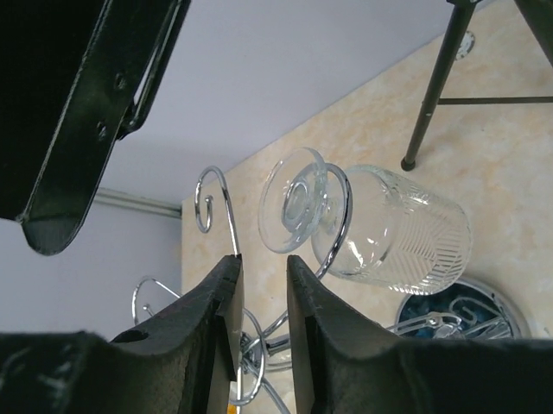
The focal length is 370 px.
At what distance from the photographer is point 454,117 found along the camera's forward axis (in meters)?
0.490

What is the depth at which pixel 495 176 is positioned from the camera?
1.442 ft

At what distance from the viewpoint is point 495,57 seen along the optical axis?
0.466 metres

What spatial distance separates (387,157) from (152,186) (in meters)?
0.584

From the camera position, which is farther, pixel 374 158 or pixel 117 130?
pixel 374 158

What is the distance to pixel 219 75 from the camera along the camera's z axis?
57.4cm

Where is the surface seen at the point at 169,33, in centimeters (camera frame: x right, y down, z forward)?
(-2.3, -3.8, 8.1)

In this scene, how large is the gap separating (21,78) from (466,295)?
1.462ft

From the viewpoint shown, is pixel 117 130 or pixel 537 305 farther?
pixel 537 305

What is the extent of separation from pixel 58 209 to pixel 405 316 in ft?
1.455

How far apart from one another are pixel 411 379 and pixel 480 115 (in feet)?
1.678

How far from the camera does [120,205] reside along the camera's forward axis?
0.933 metres

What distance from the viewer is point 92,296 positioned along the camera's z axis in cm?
82.8

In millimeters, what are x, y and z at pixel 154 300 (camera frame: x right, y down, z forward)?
(-306, 234, 927)

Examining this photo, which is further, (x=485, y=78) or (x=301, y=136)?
(x=301, y=136)

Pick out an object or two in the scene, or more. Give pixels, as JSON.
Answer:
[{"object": "glass", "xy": [390, 228]}]

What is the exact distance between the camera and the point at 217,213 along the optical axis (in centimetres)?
86.2

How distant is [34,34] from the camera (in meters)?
0.094
